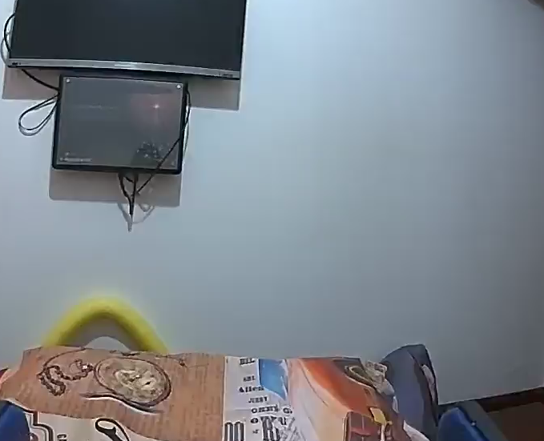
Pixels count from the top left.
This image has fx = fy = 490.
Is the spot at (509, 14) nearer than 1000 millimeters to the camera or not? no
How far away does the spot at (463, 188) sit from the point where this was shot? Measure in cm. The depth of the spot at (463, 188) is 187.7 centimeters.
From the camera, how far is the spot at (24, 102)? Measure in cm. The range from the camera to the spot at (24, 102) is 136.6 centimeters.
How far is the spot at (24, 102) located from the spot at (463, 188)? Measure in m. In the real scene, the spot at (24, 102) and the spot at (463, 188) are separated by 1.630 meters, point to point.
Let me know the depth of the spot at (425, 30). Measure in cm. Seen from the camera, the spot at (425, 30) lies at a depth of 176.9 centimeters.
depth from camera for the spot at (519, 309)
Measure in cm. In camera coordinates, the spot at (519, 309) has a depth of 205.4 centimeters.
